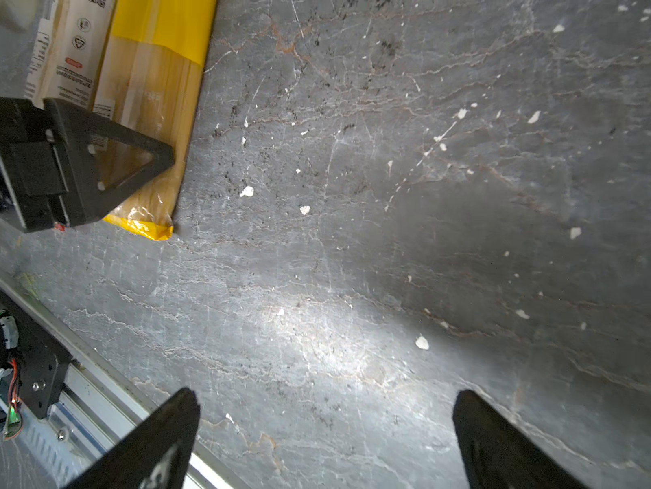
Prompt: Camera-to-spot at pixel <457, 331> range?
Response: 16 centimetres

Prompt: How much more distant than the spot at pixel <629, 453> is the spot at pixel <296, 120>?
Response: 7 centimetres

Prompt: Which has the larger distance to the camera, the spot at pixel <620, 257> or the spot at pixel <61, 341>?
Response: the spot at pixel <61, 341>

Prompt: Give me the range from the camera to the spot at pixel <571, 20>.
Response: 15 centimetres

